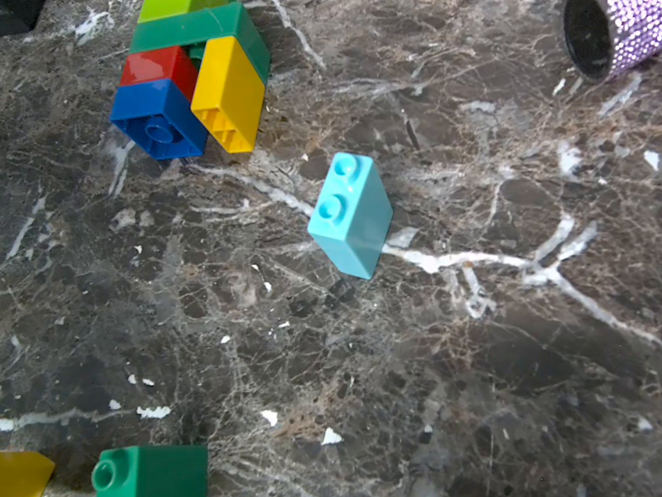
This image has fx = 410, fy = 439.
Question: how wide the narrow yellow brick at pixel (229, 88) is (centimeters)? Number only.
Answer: 4

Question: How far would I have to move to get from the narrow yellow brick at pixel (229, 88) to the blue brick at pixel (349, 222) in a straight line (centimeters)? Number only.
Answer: 10

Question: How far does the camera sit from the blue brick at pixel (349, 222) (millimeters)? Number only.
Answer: 143

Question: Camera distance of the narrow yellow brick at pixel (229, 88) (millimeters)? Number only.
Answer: 192

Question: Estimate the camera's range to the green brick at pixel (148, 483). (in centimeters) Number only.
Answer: 14

